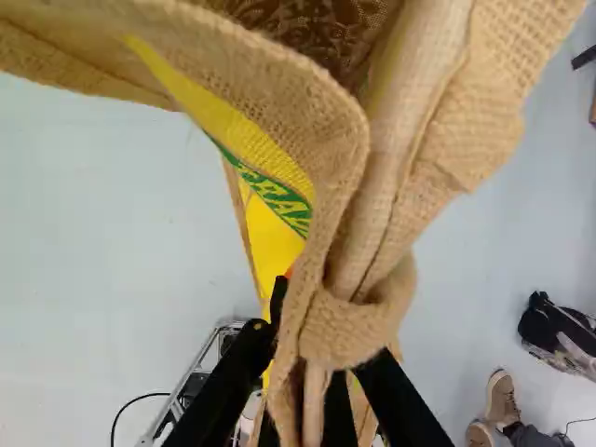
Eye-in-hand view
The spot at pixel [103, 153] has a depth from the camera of 82 centimetres.
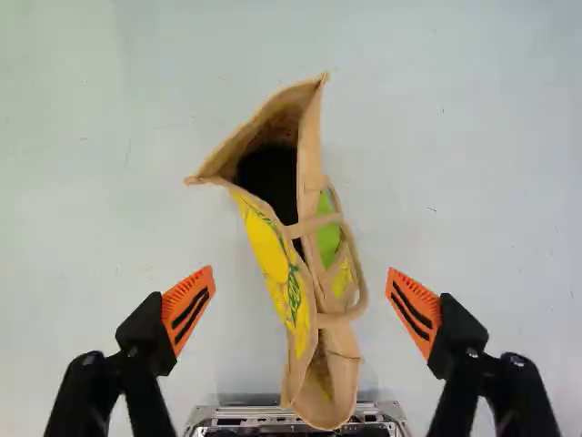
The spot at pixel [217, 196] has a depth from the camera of 58 centimetres.
